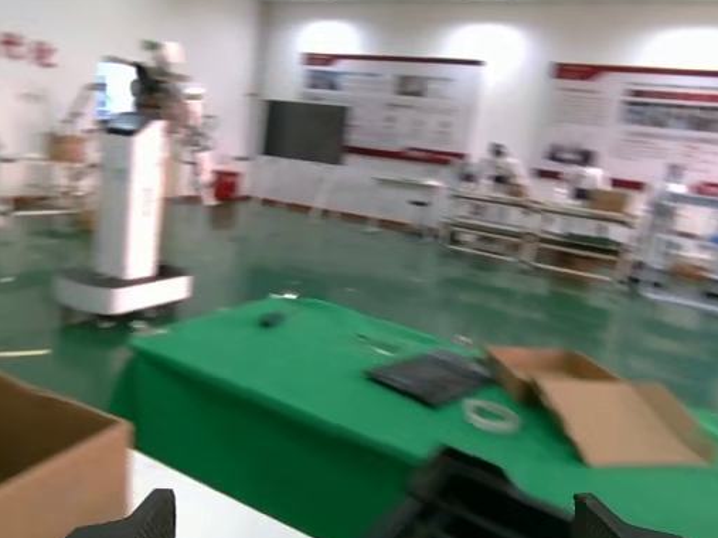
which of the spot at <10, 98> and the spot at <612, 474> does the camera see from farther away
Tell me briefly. Looks like the spot at <10, 98>.
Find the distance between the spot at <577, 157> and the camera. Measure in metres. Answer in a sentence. I'd estimate 6.62 m.
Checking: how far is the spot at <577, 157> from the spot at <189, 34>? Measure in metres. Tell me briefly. About 5.06 m apart.
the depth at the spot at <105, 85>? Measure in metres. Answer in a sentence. It's roughly 6.14 m from the lens.
